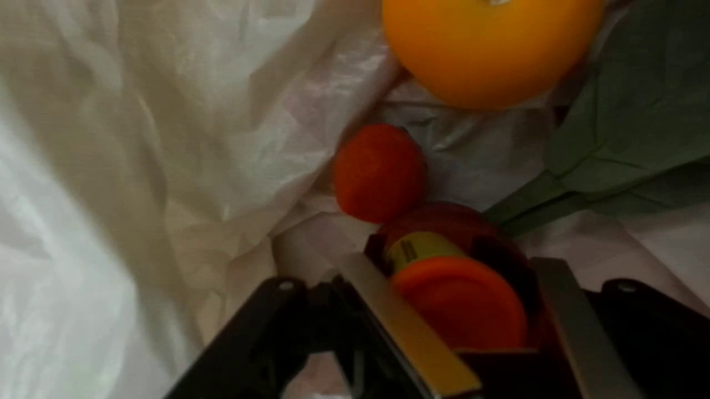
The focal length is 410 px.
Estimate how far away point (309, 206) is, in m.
0.246
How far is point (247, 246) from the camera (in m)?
0.248
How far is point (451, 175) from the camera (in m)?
0.212
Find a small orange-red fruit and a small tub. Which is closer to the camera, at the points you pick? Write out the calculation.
Small orange-red fruit: pixel (379, 172), depth: about 18.8 cm
Small tub: pixel (460, 302), depth: about 10.8 cm
Depths: 10.8 < 18.8
Closer to the camera: small tub
